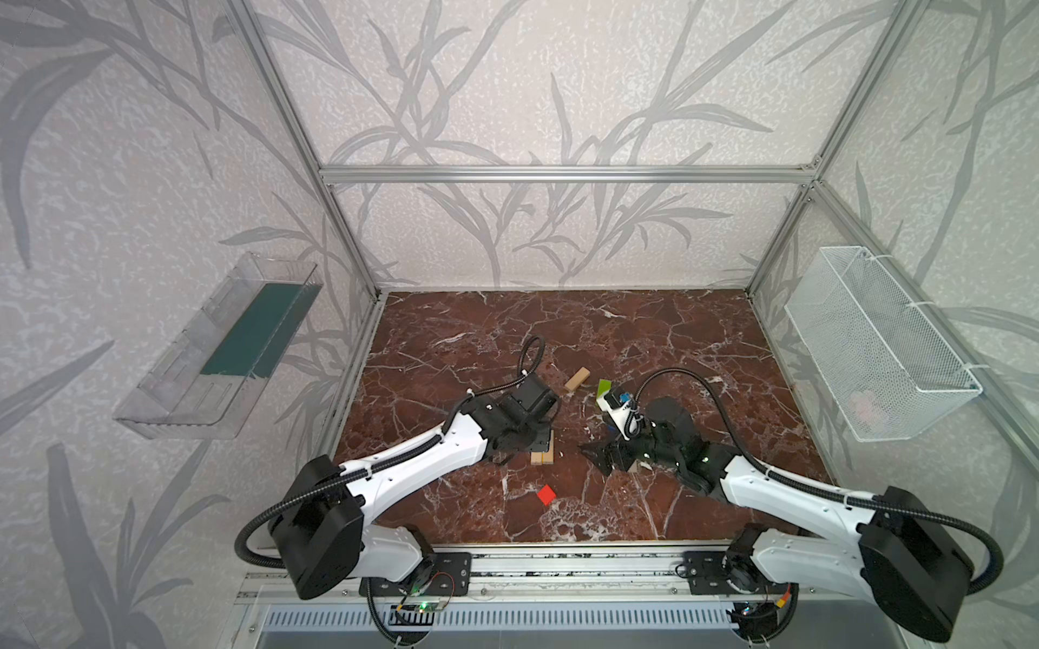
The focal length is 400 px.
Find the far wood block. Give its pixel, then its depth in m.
(578, 376), 1.028 m
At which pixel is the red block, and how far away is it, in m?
(546, 494), 0.847 m
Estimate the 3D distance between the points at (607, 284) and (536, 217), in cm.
33.6
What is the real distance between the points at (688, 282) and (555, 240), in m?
0.46
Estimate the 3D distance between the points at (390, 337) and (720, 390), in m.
0.91
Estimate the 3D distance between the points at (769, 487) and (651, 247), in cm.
78.0
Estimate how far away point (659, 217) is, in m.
1.09
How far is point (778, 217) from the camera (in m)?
1.09
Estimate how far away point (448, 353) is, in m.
1.09
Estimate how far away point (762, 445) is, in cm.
92.6
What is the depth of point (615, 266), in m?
1.23
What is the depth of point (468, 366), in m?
1.06
